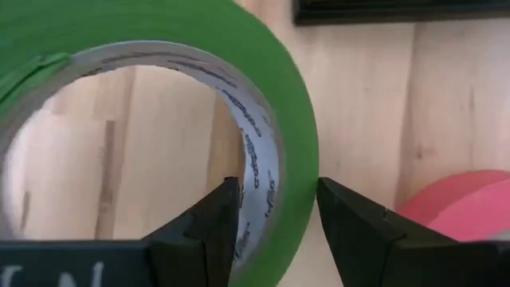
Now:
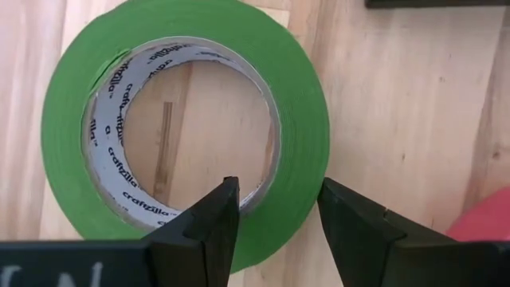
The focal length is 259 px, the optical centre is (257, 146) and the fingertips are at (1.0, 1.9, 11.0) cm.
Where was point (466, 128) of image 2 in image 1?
[391, 133]
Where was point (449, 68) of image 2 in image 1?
[371, 79]
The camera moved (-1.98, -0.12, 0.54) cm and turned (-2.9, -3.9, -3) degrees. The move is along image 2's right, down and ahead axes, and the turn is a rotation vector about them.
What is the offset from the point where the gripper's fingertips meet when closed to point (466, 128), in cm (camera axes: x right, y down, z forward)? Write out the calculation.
Match in image 1: (391, 133)
Lens distortion: small
Corrected for the turn = (391, 133) rotated by (2.9, 3.9, 3) degrees = (416, 127)
Shift in x = 416 − 466 = -50 px
Pixels from centre = 416 − 257 = 159 px
Depth = (focal length × move right − pixels from centre × move ahead) / shift = (259 × (-1.98) − 159 × 0.54) / (-50) = (-512.82 − 85.86) / (-50) = -598.68 / (-50) = 12.0 cm
Right of the camera = (x − centre x) × depth / focal length = (466 − 257) × 12.0 / 259 = 9.7 cm
Down from the camera = (y − centre y) × depth / focal length = (128 − 146) × 12.0 / 259 = -0.8 cm
From the fingertips = (right, down, depth) − fingertips = (9.7, -0.8, 12.0) − (1.0, 1.9, 11.0) = (8.7, -2.7, 1.0) cm
Between the fingers? no
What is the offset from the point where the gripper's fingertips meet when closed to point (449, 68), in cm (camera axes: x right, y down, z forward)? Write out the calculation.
Match in image 1: (371, 79)
Lens distortion: small
Corrected for the turn = (371, 79) rotated by (2.9, 3.9, 3) degrees = (398, 69)
Shift in x = 398 − 449 = -51 px
Pixels from centre = 398 − 257 = 141 px
Depth = (focal length × move right − pixels from centre × move ahead) / shift = (259 × (-1.98) − 141 × 0.54) / (-51) = (-512.82 − 76.14) / (-51) = -588.96 / (-51) = 11.5 cm
Right of the camera ≈ 8.7 cm
Down from the camera ≈ -3.5 cm
From the fingertips = (right, down, depth) − fingertips = (8.7, -3.5, 11.5) − (1.0, 1.9, 11.0) = (7.7, -5.4, 0.5) cm
Between the fingers? no
